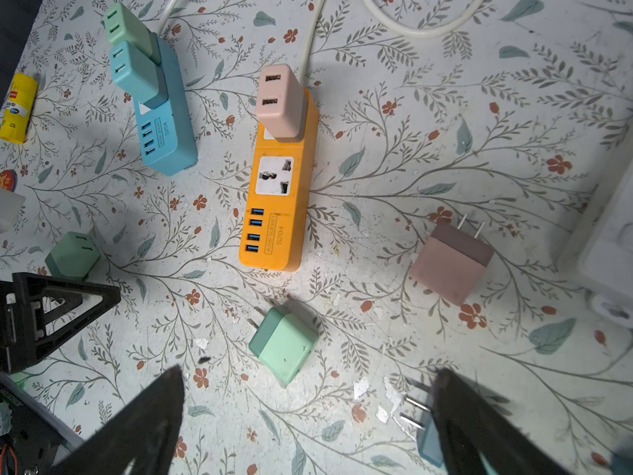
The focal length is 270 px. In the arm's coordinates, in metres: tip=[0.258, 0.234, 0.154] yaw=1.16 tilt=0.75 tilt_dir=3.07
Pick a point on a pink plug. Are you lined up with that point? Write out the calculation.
Pink plug: pixel (280, 105)
Where the gripper would land if lowered straight down: (357, 330)
Gap right in the image ≈ -0.039 m
Gap up in the image ≈ 0.157 m
Image right, in the arm's axes = (cos(yaw), sin(yaw)) = (cos(1.16), sin(1.16)) = (0.399, 0.917)
Image up, in the arm's axes = (-sin(yaw), cos(yaw)) = (-0.917, 0.399)
Move = gap right * image right + gap up * image up = -0.039 * (0.399, 0.917) + 0.157 * (-0.917, 0.399) = (-0.160, 0.027) m
New position = tip + move = (0.258, 0.234) + (-0.160, 0.027) = (0.098, 0.261) m
Distance to move = sqrt((-0.160)^2 + 0.027^2) = 0.162 m
Lined up (within 0.02 m)? 0.162 >= 0.02, so no
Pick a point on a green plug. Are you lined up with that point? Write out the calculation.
Green plug: pixel (284, 349)
Where the gripper would land if lowered straight down: (357, 330)
Gap right in the image ≈ -0.056 m
Gap up in the image ≈ -0.011 m
Image right, in the arm's axes = (cos(yaw), sin(yaw)) = (cos(1.16), sin(1.16)) = (0.399, 0.917)
Image up, in the arm's axes = (-sin(yaw), cos(yaw)) = (-0.917, 0.399)
Move = gap right * image right + gap up * image up = -0.056 * (0.399, 0.917) + (-0.011) * (-0.917, 0.399) = (-0.012, -0.056) m
New position = tip + move = (0.258, 0.234) + (-0.012, -0.056) = (0.246, 0.178) m
Distance to move = sqrt((-0.012)^2 + (-0.056)^2) = 0.057 m
Lined up (within 0.02 m)? 0.057 >= 0.02, so no
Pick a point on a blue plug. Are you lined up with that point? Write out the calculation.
Blue plug: pixel (425, 435)
Where the gripper would land if lowered straight down: (357, 330)
Gap right in the image ≈ 0.046 m
Gap up in the image ≈ -0.060 m
Image right, in the arm's axes = (cos(yaw), sin(yaw)) = (cos(1.16), sin(1.16)) = (0.399, 0.917)
Image up, in the arm's axes = (-sin(yaw), cos(yaw)) = (-0.917, 0.399)
Move = gap right * image right + gap up * image up = 0.046 * (0.399, 0.917) + (-0.060) * (-0.917, 0.399) = (0.073, 0.018) m
New position = tip + move = (0.258, 0.234) + (0.073, 0.018) = (0.331, 0.252) m
Distance to move = sqrt(0.073^2 + 0.018^2) = 0.075 m
Lined up (within 0.02 m)? 0.075 >= 0.02, so no
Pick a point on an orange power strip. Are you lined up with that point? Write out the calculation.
Orange power strip: pixel (280, 183)
Where the gripper would land if lowered straight down: (357, 330)
Gap right in the image ≈ -0.059 m
Gap up in the image ≈ 0.120 m
Image right, in the arm's axes = (cos(yaw), sin(yaw)) = (cos(1.16), sin(1.16)) = (0.399, 0.917)
Image up, in the arm's axes = (-sin(yaw), cos(yaw)) = (-0.917, 0.399)
Move = gap right * image right + gap up * image up = -0.059 * (0.399, 0.917) + 0.120 * (-0.917, 0.399) = (-0.134, -0.006) m
New position = tip + move = (0.258, 0.234) + (-0.134, -0.006) = (0.124, 0.228) m
Distance to move = sqrt((-0.134)^2 + (-0.006)^2) = 0.134 m
Lined up (within 0.02 m)? 0.134 >= 0.02, so no
